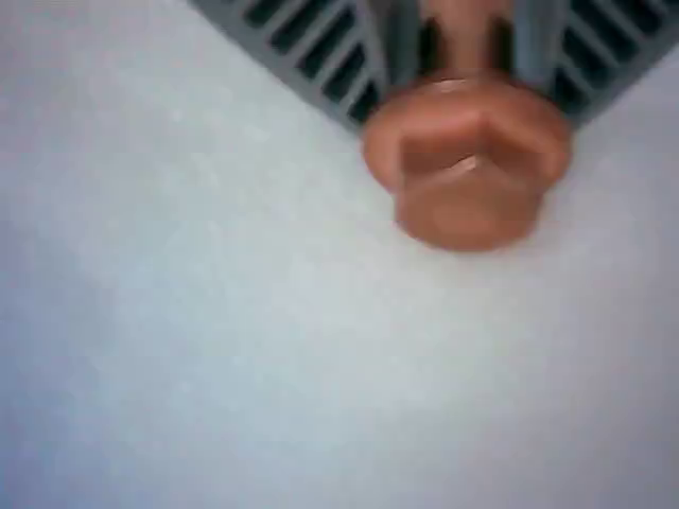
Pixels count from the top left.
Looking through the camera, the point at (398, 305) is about 15 centimeters away.
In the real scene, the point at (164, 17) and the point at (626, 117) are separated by 13 centimeters, point to point.
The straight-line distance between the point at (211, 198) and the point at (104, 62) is 5 centimeters.
